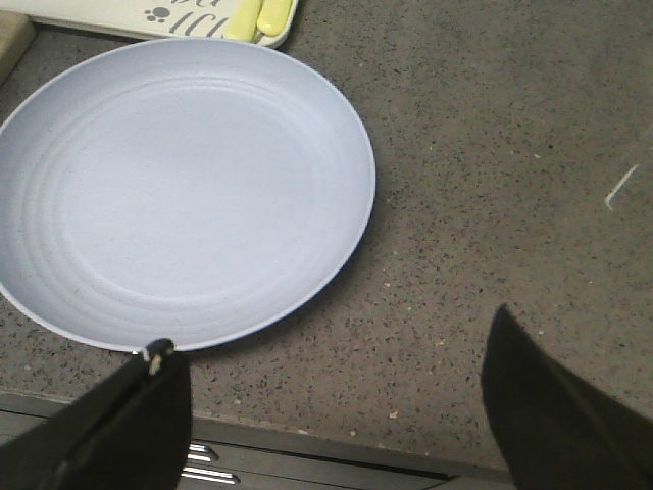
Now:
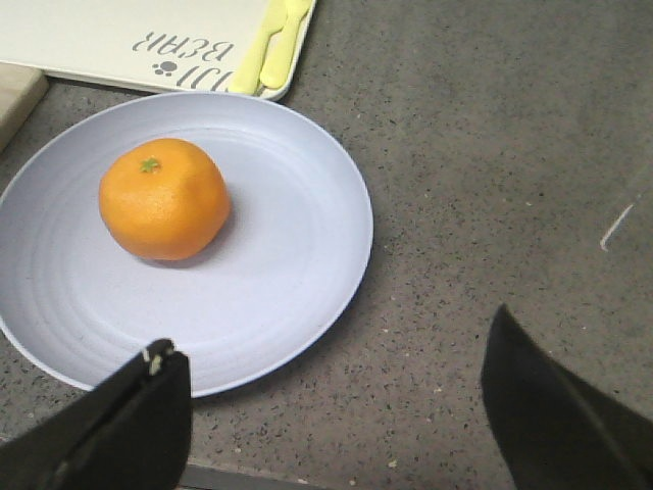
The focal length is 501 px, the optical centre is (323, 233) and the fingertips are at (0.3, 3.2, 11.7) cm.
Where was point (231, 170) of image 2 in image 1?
[227, 121]
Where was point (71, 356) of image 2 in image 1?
[66, 309]
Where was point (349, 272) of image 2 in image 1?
[350, 225]
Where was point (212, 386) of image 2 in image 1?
[211, 338]
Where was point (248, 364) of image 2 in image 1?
[247, 318]
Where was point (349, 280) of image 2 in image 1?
[350, 233]
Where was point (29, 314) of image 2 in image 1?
[21, 267]
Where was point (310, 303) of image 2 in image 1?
[310, 257]
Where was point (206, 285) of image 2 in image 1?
[203, 238]
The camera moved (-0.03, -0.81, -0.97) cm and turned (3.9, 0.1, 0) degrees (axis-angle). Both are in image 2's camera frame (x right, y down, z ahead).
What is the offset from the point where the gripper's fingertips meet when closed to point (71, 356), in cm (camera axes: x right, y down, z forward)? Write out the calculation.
Same point in image 1: (66, 309)
Lens distortion: small, but there's too little parallax to triangulate reliably
Estimated depth: about 27.0 cm
Right of the camera: about -13.4 cm
Down from the camera: about 6.6 cm
Offset = (right, down, depth) - fingertips = (-13.4, 6.6, 27.0) - (0.3, 3.2, 11.7) = (-13.7, 3.4, 15.3) cm
Between the fingers? no
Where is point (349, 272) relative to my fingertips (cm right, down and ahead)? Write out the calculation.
Same point in image 1: (350, 225)
Lens distortion: small
Corrected for the turn = (350, 225) rotated by (-3.9, -0.1, 0) degrees = (349, 259)
Shift in y = 259 - 272 = -13 px
Pixels from centre = 259 - 233 = 26 px
Depth = (focal length * move down - pixels from centre * move ahead) / shift = (501 * (-0.81) - 26 * (-0.97)) / (-13) = (-405.81 - (-25.22)) / (-13) = -380.59 / (-13) = 29.3 cm
Right of the camera = (x - centre x) * depth / focal length = (349 - 323) * 29.3 / 501 = 1.5 cm
Down from the camera = (y - centre y) * depth / focal length = (272 - 233) * 29.3 / 501 = 2.3 cm
Offset = (right, down, depth) - fingertips = (1.5, 2.3, 29.3) - (0.3, 3.2, 11.7) = (1.2, -0.9, 17.6) cm
Between the fingers? no
